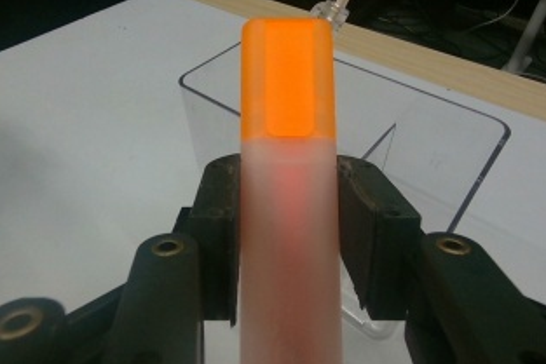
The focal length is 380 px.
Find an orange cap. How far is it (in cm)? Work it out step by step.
Pixel: (288, 110)
Opposite edges: (241, 80), (332, 80)
Span in the image = 332 − 241 = 91 px
Real span ≈ 2.3 cm
Depth = focal length × real span / span in the image = 380 × 2.3 / 91 = 9.6 cm
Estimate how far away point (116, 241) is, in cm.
23.5
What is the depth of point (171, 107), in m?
0.329
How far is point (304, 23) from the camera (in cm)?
9.6
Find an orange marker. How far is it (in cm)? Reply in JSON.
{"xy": [290, 296], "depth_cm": 8.6}
